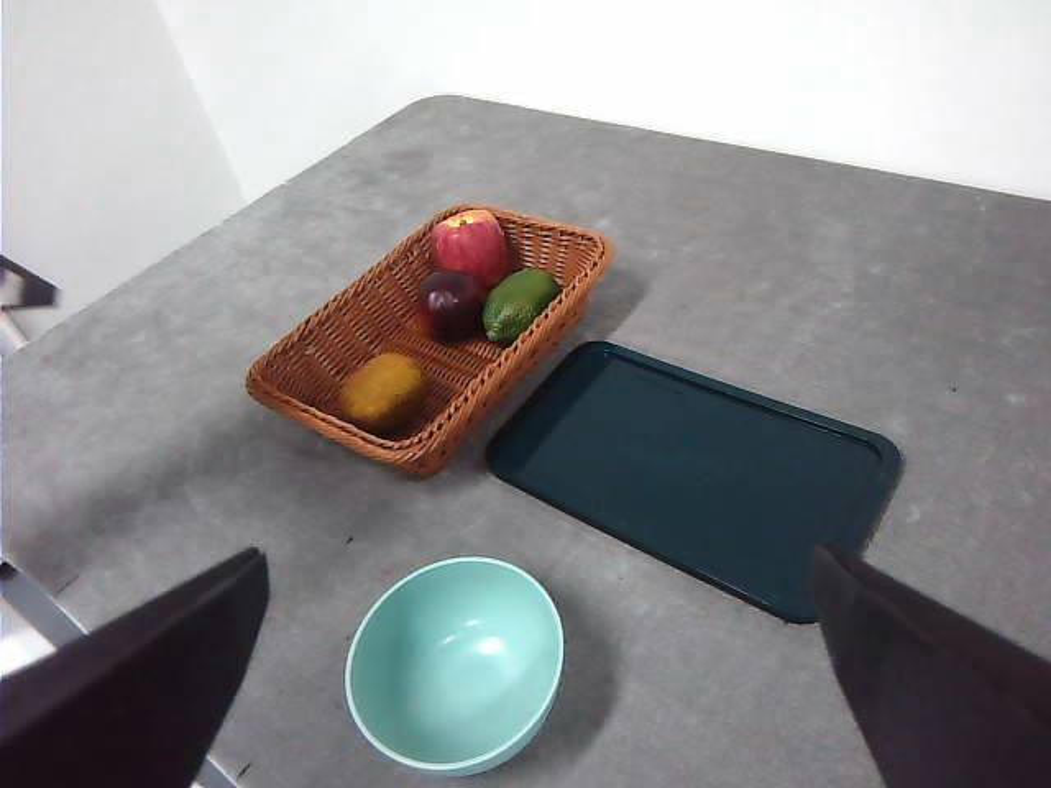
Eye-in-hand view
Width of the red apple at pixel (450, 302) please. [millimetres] 53 millimeters
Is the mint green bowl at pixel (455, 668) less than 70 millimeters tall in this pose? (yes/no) Yes
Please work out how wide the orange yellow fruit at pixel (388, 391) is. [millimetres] 63 millimeters
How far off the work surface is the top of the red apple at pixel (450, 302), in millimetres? 69 millimeters
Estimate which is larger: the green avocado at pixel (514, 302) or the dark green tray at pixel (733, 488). The dark green tray
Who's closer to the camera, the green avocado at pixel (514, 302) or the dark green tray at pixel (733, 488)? The dark green tray
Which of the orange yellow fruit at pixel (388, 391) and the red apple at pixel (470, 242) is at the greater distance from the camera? The red apple
